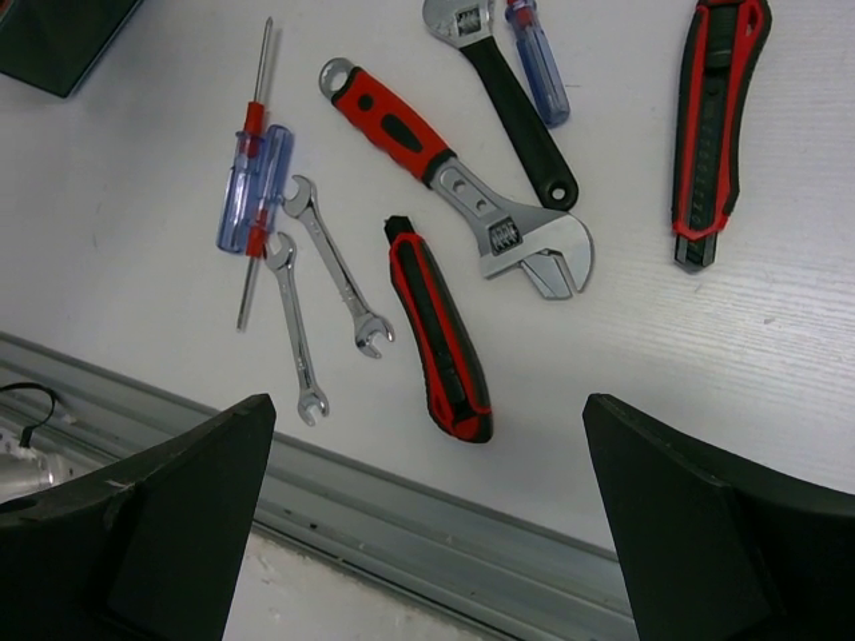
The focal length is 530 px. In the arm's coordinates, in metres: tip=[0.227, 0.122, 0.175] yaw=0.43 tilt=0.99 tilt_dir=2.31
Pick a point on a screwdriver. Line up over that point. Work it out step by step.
Screwdriver: pixel (532, 46)
Where the gripper would land: (561, 384)
Gap right in the image ≈ -0.008 m
Gap up in the image ≈ 0.208 m
Image right, in the arm's axes = (cos(yaw), sin(yaw)) = (cos(0.43), sin(0.43)) = (0.909, 0.417)
Image up, in the arm's axes = (-sin(yaw), cos(yaw)) = (-0.417, 0.909)
Move = gap right * image right + gap up * image up = -0.008 * (0.909, 0.417) + 0.208 * (-0.417, 0.909) = (-0.094, 0.186) m
New position = tip + move = (0.227, 0.122) + (-0.094, 0.186) = (0.133, 0.308) m
Length of the move = sqrt((-0.094)^2 + 0.186^2) = 0.208 m
Lined up before moving (within 0.02 m)? 0.208 >= 0.02, so no
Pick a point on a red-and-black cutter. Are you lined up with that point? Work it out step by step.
Red-and-black cutter: pixel (458, 399)
Where the gripper would land: (561, 384)
Gap right in the image ≈ -0.060 m
Gap up in the image ≈ -0.009 m
Image right, in the arm's axes = (cos(yaw), sin(yaw)) = (cos(0.43), sin(0.43)) = (0.909, 0.417)
Image up, in the arm's axes = (-sin(yaw), cos(yaw)) = (-0.417, 0.909)
Move = gap right * image right + gap up * image up = -0.060 * (0.909, 0.417) + (-0.009) * (-0.417, 0.909) = (-0.051, -0.033) m
New position = tip + move = (0.227, 0.122) + (-0.051, -0.033) = (0.176, 0.089) m
Length of the move = sqrt((-0.051)^2 + (-0.033)^2) = 0.061 m
Lined up (within 0.02 m)? 0.061 >= 0.02, so no
